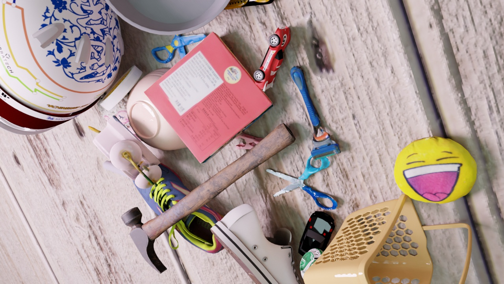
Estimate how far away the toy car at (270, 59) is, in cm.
51.8
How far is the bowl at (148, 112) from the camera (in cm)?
63.8
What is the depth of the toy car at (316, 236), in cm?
58.3
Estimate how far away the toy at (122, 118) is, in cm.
72.1
